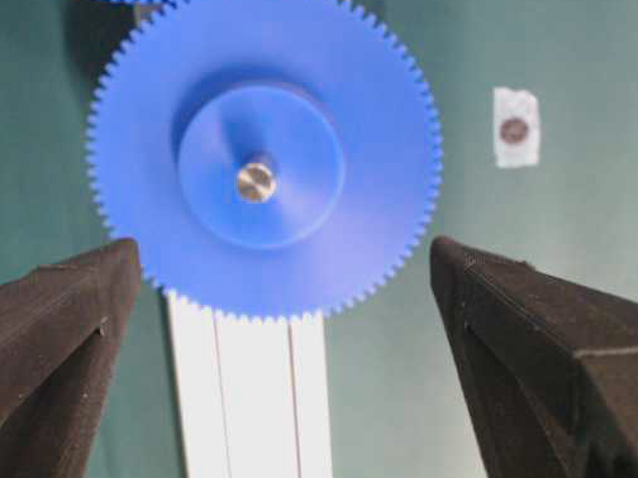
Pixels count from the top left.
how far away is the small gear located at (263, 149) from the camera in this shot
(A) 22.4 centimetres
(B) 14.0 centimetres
A
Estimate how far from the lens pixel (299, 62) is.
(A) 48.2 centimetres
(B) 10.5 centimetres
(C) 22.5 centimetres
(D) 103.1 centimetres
C
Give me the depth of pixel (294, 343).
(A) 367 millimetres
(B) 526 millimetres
A
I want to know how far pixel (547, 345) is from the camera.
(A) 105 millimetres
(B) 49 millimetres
A
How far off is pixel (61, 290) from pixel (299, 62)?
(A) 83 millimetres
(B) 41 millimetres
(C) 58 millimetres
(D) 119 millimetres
D
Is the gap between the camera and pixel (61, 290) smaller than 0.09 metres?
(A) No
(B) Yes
A
